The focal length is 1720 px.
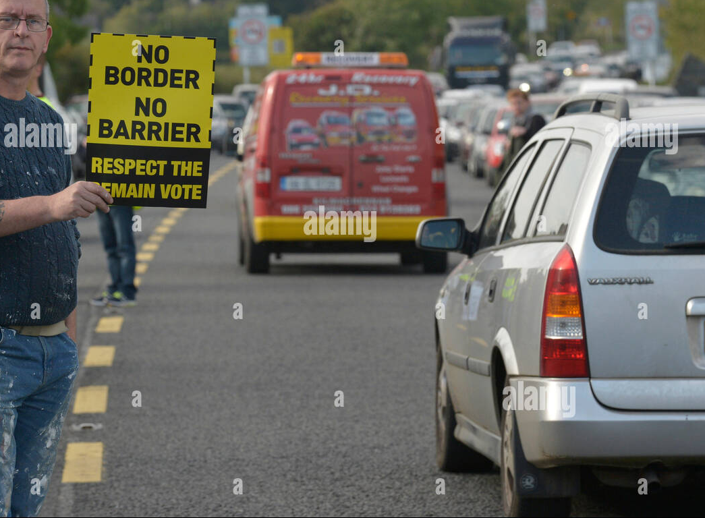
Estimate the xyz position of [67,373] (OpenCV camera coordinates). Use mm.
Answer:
(-827, 334, 4979)

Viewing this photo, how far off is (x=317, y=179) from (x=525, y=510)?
11.0 m

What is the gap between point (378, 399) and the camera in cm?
986

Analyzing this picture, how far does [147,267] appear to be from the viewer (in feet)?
60.3

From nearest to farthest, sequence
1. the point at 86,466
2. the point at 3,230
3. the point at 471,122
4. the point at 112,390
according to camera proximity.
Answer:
1. the point at 3,230
2. the point at 86,466
3. the point at 112,390
4. the point at 471,122

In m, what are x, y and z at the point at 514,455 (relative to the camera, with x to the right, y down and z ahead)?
(0.57, 0.69, 6.06)

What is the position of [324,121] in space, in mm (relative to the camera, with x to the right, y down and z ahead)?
(-272, -1357, 16871)

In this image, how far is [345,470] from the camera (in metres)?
7.89

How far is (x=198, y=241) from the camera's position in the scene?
73.1 feet

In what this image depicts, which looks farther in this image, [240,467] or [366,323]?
[366,323]

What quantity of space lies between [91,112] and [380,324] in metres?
8.64

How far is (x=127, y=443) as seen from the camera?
336 inches

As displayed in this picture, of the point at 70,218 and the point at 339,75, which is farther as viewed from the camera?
the point at 339,75

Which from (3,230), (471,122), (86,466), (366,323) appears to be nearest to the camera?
(3,230)

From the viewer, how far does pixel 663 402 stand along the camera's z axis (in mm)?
5661

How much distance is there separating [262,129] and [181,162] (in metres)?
12.0

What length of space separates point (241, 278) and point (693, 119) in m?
11.4

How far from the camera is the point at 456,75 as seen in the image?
254ft

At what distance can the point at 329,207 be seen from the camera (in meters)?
17.1

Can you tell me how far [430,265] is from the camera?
17413 millimetres

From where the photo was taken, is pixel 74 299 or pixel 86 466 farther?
pixel 86 466

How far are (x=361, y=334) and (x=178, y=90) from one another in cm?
794

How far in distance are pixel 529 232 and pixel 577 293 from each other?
91 centimetres
